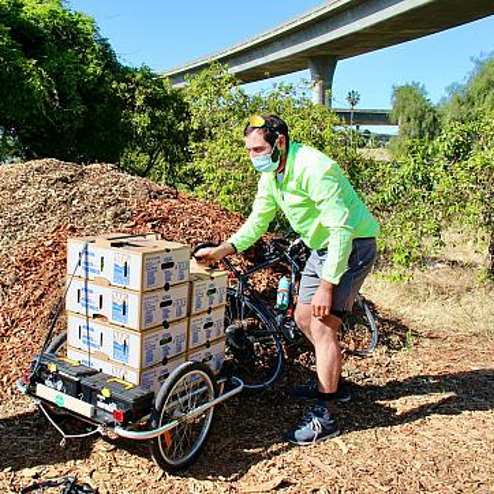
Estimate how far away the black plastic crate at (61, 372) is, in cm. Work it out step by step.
Edges: (36, 355), (92, 376)
True size: about 35.0 cm
Apparent size = sqrt((92 - 36)^2 + (376 - 355)^2) = 60 px
Focal length: about 580 px
Distance = focal length * true size / apparent size = 580 * 35.0 / 60 = 338.3 cm
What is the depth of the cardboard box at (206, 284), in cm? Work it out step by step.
Edges: (192, 261), (192, 315)
True size: about 35.7 cm
Apparent size = 315 - 261 = 54 px
Distance = focal length * true size / apparent size = 580 * 35.7 / 54 = 383.4 cm
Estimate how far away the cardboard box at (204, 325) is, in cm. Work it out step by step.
Edges: (225, 305), (189, 349)
True size: about 37.4 cm
Apparent size = sqrt((225 - 189)^2 + (349 - 305)^2) = 57 px
Distance = focal length * true size / apparent size = 580 * 37.4 / 57 = 380.6 cm
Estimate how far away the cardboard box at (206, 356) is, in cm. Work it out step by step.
Edges: (187, 356), (225, 356)
True size: about 26.2 cm
Apparent size = 225 - 187 = 38 px
Distance = focal length * true size / apparent size = 580 * 26.2 / 38 = 399.9 cm
